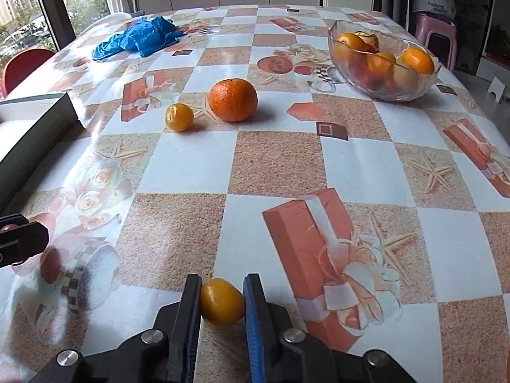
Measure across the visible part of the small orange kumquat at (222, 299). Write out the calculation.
True size ≈ 2.0 cm
Endpoints: (222, 278), (222, 326)
Size in the image = 326 − 278 = 48 px
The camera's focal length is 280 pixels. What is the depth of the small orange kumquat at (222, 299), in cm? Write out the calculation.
Depth = focal length × true size ÷ size in the image = 280 × 2.0 ÷ 48 = 11.7 cm
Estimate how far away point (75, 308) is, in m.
0.137
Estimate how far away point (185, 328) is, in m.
0.084
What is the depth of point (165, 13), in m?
0.526
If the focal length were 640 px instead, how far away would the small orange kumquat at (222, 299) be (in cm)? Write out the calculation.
Depth = focal length × true size ÷ size in the image = 640 × 2.0 ÷ 48 = 26.7 cm
